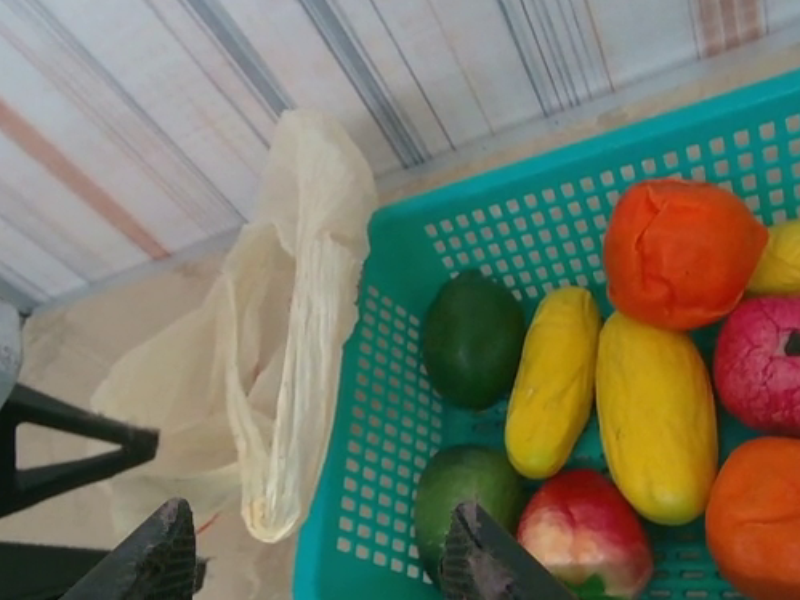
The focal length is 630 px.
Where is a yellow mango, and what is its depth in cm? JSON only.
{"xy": [650, 413], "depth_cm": 29.9}
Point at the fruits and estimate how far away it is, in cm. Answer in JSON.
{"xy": [587, 525], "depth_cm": 29.3}
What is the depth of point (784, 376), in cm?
27.2
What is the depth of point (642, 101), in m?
0.482
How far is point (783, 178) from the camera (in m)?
0.323
